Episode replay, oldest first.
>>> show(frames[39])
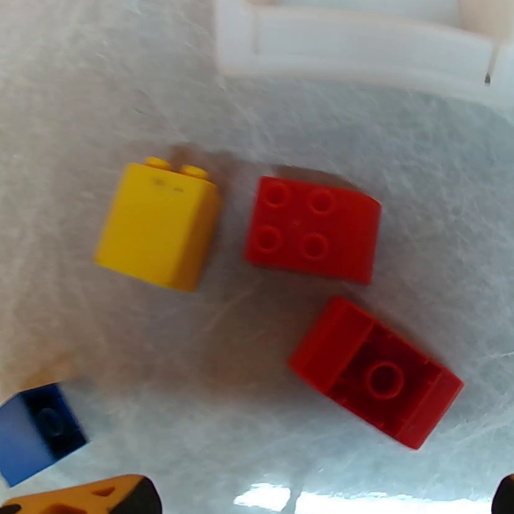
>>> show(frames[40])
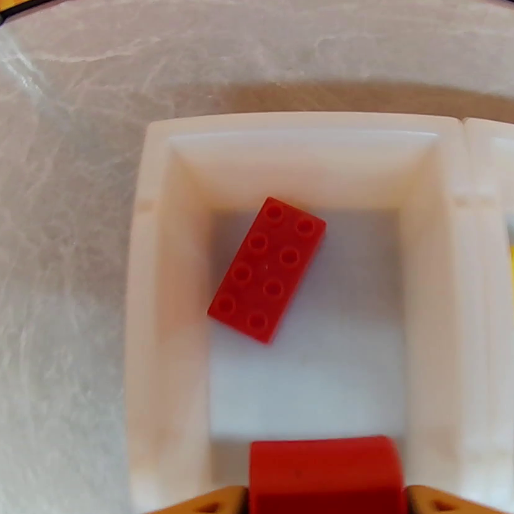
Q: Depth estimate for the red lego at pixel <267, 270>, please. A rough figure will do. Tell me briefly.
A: 19 centimetres, roughly.
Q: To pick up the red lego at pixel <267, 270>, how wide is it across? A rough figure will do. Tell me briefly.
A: Maybe 3 centimetres.
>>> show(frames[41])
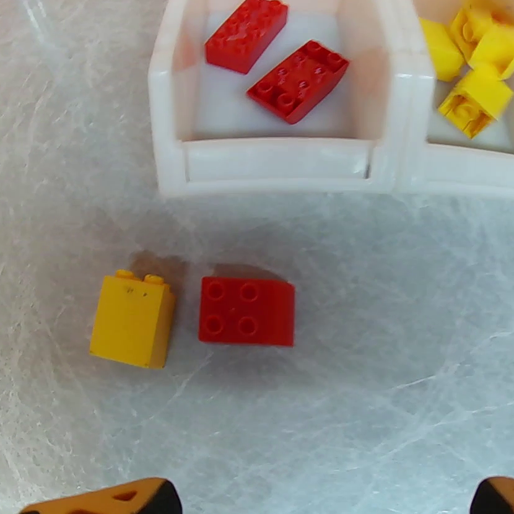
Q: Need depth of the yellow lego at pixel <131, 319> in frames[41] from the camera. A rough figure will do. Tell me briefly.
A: Roughly 18 centimetres from the viewpoint.
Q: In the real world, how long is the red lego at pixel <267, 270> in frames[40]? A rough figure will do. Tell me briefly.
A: That's around 6 centimetres.
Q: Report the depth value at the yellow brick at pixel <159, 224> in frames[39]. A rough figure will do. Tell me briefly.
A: I'd say 13 centimetres.
